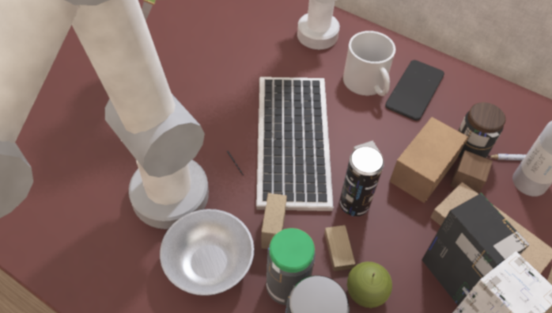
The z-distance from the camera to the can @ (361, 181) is 84.4 cm.
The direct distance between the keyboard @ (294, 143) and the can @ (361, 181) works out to 19.4 cm.
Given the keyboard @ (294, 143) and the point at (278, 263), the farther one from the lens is the keyboard @ (294, 143).
